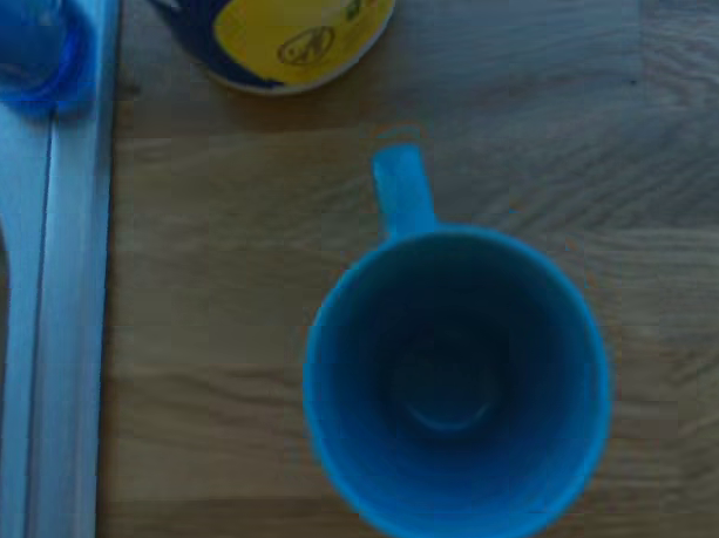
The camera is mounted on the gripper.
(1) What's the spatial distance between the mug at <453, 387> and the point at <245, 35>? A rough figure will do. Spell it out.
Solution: sixteen centimetres
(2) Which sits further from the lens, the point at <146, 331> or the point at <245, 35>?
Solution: the point at <146, 331>
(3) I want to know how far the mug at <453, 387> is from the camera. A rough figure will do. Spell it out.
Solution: twenty-nine centimetres
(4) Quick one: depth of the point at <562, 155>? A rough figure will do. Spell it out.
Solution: thirty-one centimetres
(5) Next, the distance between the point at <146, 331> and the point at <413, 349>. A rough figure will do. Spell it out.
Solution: twelve centimetres
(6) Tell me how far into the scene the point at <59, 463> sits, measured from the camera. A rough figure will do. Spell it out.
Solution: thirty centimetres
